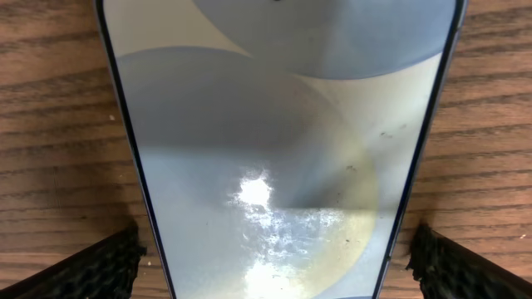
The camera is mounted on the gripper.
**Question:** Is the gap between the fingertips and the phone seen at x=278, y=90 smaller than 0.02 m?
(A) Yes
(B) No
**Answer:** B

